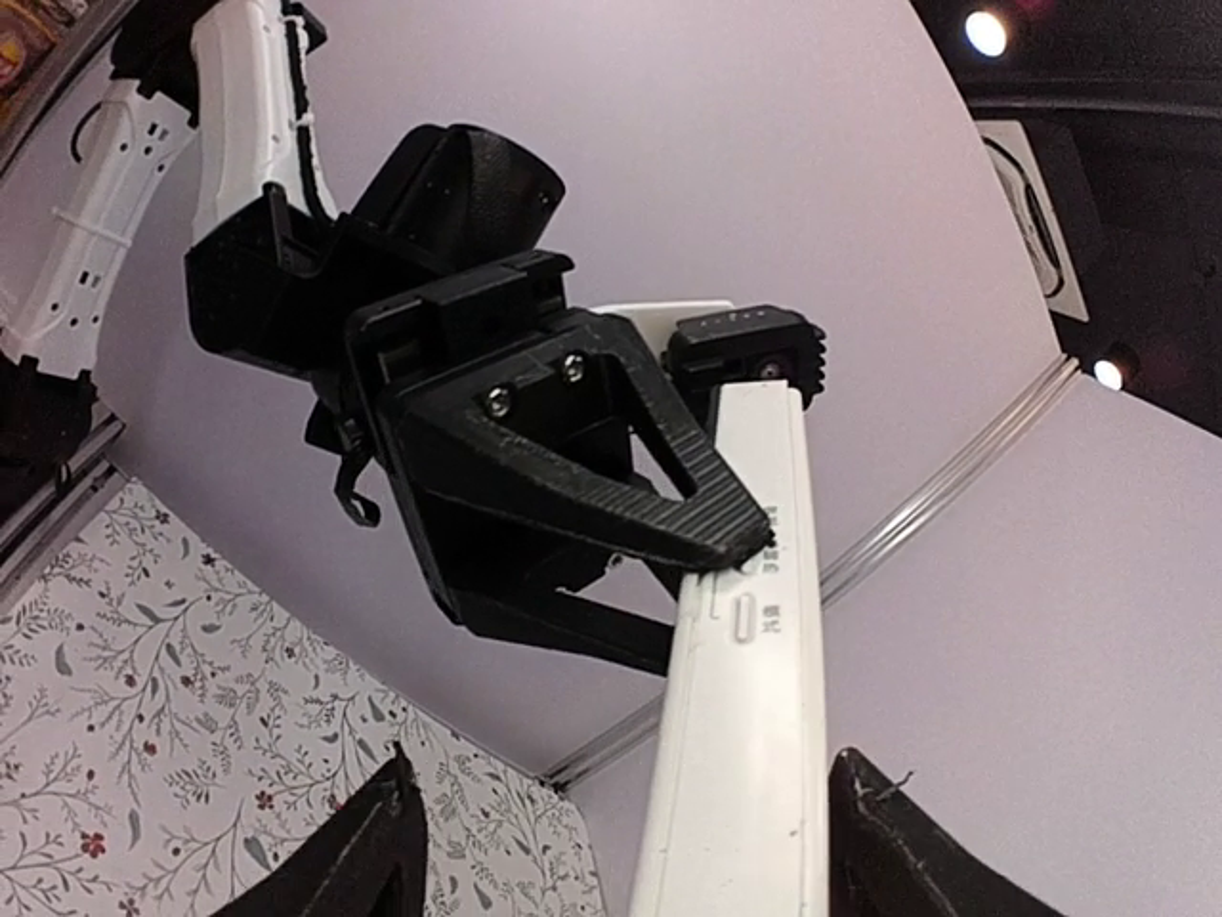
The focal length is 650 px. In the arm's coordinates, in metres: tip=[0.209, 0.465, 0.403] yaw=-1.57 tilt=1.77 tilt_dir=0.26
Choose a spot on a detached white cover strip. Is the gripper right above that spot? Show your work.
Detached white cover strip: at (736, 826)
Going straight down, the gripper lands at: (621, 788)
Error right in the picture ≈ 0.004 m
Error up in the picture ≈ -0.021 m
Picture right, in the arm's axes = (cos(yaw), sin(yaw)) = (cos(-1.57), sin(-1.57)) = (0.001, -1.000)
Picture up, in the arm's axes = (-sin(yaw), cos(yaw)) = (1.000, 0.001)
Move = error right × picture right + error up × picture up = 0.004 × (0.001, -1.000) + (-0.021) × (1.000, 0.001) = (-0.021, -0.004) m
Goal = tip + move = (0.209, 0.465) + (-0.021, -0.004) = (0.188, 0.461) m
Distance to move = √((-0.021)² + (-0.004)²) = 0.021 m
Lined up (within 0.02 m)? 0.021 ≥ 0.02, so no
